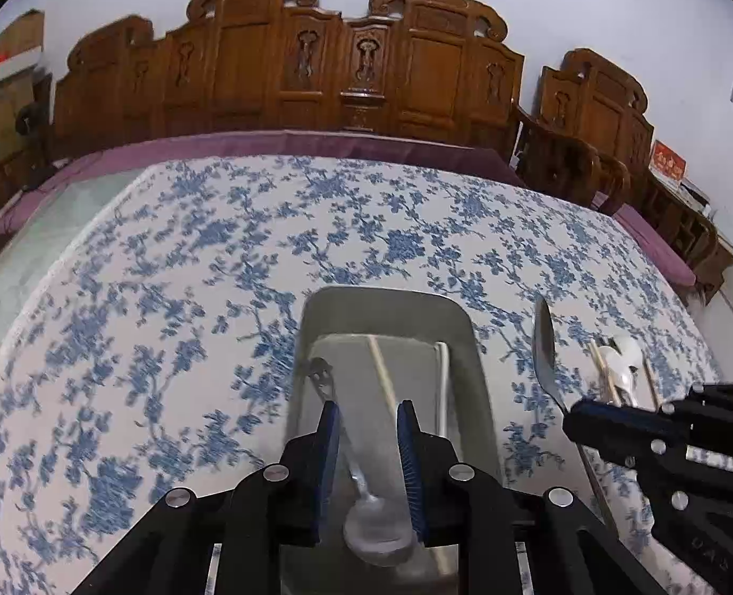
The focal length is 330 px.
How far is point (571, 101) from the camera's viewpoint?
3.268 ft

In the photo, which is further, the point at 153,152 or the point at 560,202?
the point at 153,152

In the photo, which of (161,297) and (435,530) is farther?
(161,297)

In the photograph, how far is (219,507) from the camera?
0.220ft

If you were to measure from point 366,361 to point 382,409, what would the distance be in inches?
1.73

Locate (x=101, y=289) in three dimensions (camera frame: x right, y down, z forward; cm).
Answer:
(-29.8, -1.8, 28.0)

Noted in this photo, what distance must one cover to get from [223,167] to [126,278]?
0.974 ft

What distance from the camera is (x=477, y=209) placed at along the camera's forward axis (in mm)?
488

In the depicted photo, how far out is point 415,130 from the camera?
1.091 metres

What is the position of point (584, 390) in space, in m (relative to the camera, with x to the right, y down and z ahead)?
(0.216, 0.087, 0.261)

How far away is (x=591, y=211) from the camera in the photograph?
623mm

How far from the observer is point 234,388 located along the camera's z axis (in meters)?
0.227

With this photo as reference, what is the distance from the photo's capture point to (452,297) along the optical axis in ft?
1.078

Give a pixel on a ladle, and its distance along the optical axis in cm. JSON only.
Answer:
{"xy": [378, 532], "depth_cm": 15.7}

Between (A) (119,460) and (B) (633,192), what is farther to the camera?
(B) (633,192)

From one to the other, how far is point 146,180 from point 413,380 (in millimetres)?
567

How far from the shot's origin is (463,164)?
0.962m

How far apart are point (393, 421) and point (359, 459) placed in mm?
39
